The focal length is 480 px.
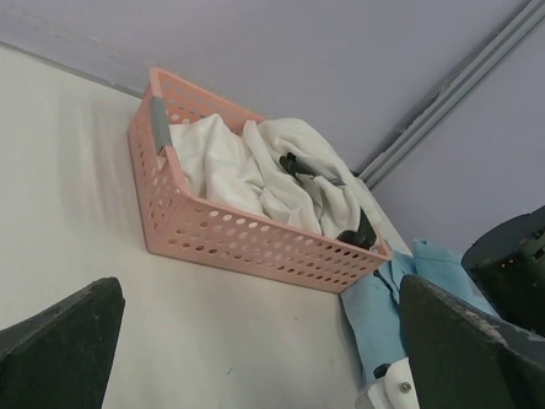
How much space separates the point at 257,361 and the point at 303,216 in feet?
0.517

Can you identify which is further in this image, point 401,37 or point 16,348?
point 401,37

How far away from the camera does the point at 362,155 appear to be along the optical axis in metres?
0.966

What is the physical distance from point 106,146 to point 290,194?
7.99 inches

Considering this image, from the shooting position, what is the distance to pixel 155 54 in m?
0.634

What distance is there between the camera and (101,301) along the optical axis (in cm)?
12.8

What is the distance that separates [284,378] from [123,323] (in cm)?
15.8

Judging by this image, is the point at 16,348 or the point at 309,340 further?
the point at 309,340

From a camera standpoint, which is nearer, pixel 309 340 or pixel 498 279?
pixel 498 279

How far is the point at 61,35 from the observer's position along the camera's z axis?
56.8cm

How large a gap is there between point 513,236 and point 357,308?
0.964ft

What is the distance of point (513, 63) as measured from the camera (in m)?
0.834

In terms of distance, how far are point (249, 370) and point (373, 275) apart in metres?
0.246

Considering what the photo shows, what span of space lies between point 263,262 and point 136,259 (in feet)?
0.439

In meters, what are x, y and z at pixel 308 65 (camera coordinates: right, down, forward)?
(0.056, -0.213, 0.748)

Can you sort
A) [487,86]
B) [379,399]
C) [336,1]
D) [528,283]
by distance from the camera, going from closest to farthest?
[379,399] < [528,283] < [336,1] < [487,86]

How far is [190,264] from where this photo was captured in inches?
18.19

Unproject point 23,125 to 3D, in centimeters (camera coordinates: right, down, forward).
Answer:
(-23.7, -7.5, 45.3)

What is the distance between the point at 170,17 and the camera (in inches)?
23.84

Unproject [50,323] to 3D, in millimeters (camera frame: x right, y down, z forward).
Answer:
(-49, 26, 103)

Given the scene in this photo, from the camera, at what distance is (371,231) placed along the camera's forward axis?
547 millimetres

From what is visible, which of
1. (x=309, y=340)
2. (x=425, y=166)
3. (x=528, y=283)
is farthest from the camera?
(x=425, y=166)

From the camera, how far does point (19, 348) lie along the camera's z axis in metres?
0.089
